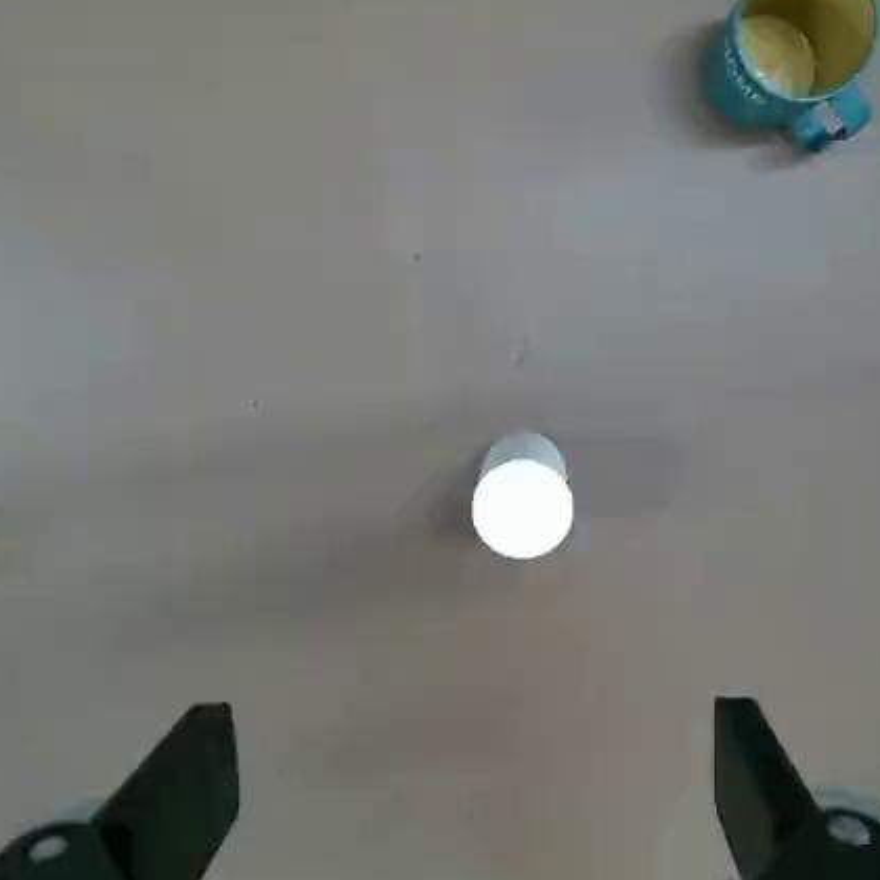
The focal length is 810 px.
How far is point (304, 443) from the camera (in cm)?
57.4
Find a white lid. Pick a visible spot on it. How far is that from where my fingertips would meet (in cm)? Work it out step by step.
Where the fingertips would meet: pixel (482, 704), depth: about 15.6 cm
White lid: pixel (520, 499), depth: about 45.7 cm
Ahead = object depth - fingertip depth = 45.7 - 15.6 = 30.1 cm
Right of the fingertips: about 0.5 cm
Down from the fingertips: about -1.0 cm
Total distance = sqrt(ahead^2 + right^2 + down^2) = sqrt(30.1^2 + 0.5^2 + (-1.0)^2) = 30.1 cm
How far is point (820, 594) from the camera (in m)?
0.58
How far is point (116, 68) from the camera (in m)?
0.54
